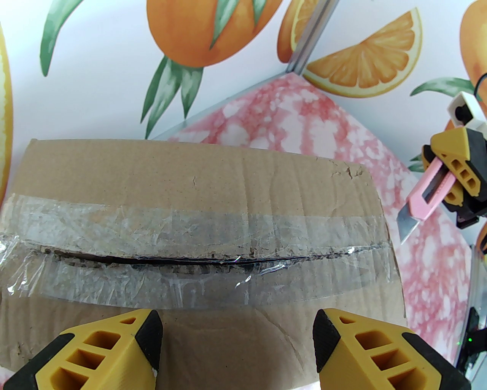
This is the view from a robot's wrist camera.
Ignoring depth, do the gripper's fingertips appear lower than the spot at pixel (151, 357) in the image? No.
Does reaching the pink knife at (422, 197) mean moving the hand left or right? Easy: right.
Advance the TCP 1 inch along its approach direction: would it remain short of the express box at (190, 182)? Yes.
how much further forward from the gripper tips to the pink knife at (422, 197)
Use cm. Estimated 6.5 centimetres.
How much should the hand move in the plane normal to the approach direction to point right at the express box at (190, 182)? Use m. You'd move 0.016 metres to the left and 0.030 metres up.
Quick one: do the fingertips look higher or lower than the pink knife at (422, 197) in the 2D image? The fingertips are lower in the 2D image.
